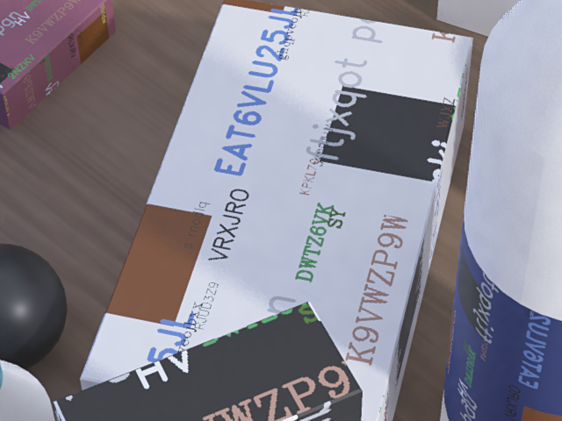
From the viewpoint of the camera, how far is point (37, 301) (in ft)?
2.370

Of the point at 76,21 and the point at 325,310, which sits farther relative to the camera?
the point at 76,21

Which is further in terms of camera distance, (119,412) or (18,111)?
(18,111)

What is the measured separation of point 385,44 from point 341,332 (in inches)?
6.39

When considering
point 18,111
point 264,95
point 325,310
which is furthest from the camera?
point 18,111

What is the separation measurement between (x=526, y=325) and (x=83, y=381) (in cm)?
18.6

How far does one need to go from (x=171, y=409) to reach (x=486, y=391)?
0.161 meters

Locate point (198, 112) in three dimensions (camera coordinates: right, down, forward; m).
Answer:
(-0.037, -0.044, 0.765)

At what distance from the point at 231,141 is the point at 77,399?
0.248 meters

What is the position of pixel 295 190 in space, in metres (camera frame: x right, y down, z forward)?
(0.006, -0.008, 0.736)

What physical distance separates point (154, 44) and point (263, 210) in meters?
0.183

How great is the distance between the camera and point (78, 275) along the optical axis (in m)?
0.789

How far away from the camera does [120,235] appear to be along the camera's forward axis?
80.3 cm

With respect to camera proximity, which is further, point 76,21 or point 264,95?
point 76,21

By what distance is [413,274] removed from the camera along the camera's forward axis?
70.8 centimetres

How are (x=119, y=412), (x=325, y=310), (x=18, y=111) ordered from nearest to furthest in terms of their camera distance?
1. (x=119, y=412)
2. (x=325, y=310)
3. (x=18, y=111)

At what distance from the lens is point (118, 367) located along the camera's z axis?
68.1 centimetres

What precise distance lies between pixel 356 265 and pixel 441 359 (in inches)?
2.96

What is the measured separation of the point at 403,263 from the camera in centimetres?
71.1

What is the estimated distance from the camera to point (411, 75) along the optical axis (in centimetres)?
77.7

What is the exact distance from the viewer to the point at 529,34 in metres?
0.527

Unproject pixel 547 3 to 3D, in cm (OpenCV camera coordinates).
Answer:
(8.1, -6.3, 52.1)

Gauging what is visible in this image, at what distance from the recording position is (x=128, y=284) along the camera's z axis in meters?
0.706
